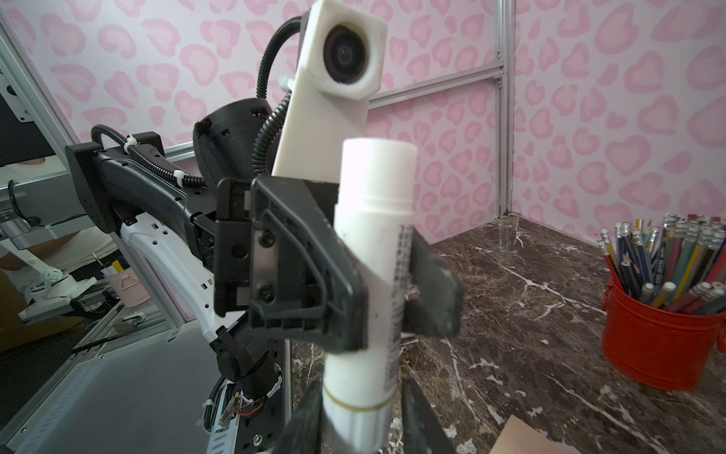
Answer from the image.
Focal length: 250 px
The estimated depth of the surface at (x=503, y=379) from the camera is 37 cm.
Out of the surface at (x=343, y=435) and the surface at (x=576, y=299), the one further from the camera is the surface at (x=576, y=299).
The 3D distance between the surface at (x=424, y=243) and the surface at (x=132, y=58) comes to 72 cm.
